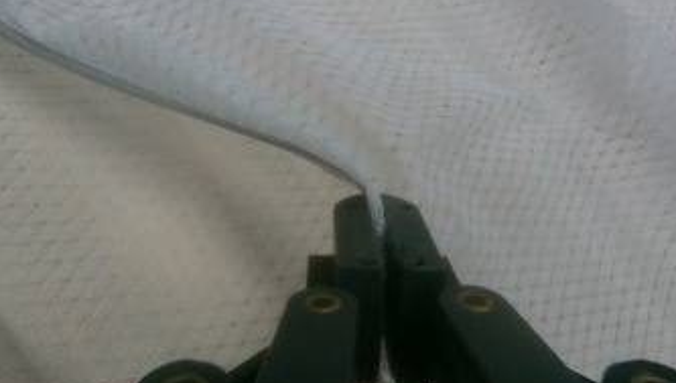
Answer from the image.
**For this image, determine the depth of pixel (425, 128). Give it in millimeters. Number only.**
177

**Which of these two is further from the camera: pixel (492, 197), pixel (5, 159)?**
pixel (492, 197)

**what is distance between pixel (409, 51) and pixel (492, 197)
Give it in millimeters. Number only.**
72

**81 mm — is pixel (409, 51) closer than that to the camera? (Y/N)**
N

**Give me the range from the camera to pixel (240, 298). Give it in millimeters. Number only.**
141

